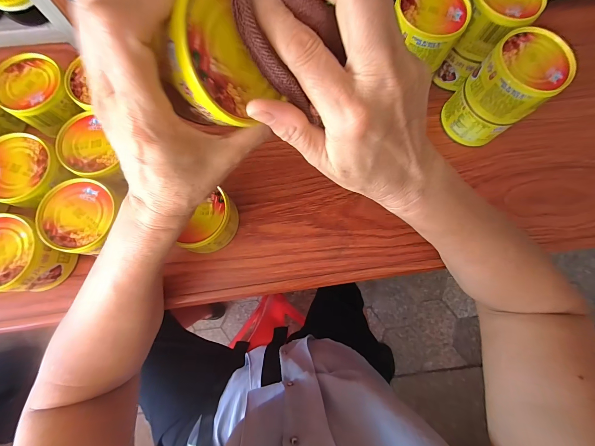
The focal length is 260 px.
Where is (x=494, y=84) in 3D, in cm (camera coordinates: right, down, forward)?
(19.3, -13.5, 25.5)

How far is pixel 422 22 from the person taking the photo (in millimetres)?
252

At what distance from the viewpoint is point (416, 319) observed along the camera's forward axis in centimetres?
107.9

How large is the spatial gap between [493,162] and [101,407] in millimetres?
496

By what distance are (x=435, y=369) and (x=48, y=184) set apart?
49.48 inches

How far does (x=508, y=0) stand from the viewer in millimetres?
262

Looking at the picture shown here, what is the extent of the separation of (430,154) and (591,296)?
1.548 meters

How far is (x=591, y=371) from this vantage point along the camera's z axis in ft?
0.652

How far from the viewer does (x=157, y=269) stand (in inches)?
8.20

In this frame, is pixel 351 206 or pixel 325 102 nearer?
pixel 325 102

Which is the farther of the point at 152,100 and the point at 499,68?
the point at 499,68

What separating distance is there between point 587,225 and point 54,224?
1.916ft

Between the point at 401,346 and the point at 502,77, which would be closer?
the point at 502,77

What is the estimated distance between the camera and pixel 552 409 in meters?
0.186

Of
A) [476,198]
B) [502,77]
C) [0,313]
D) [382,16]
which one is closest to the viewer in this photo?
[382,16]

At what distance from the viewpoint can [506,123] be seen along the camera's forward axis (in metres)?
0.284

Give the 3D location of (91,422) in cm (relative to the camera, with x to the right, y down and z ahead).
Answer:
(-17.2, 16.7, 21.8)

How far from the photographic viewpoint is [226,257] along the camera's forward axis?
0.287 metres

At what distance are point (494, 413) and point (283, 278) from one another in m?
0.217

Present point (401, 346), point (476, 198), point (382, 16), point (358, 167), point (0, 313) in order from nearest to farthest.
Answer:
point (382, 16) < point (358, 167) < point (476, 198) < point (0, 313) < point (401, 346)

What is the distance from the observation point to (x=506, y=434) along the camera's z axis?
198 mm

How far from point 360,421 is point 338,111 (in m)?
0.296

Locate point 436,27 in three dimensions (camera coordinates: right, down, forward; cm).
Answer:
(13.5, -19.0, 25.3)
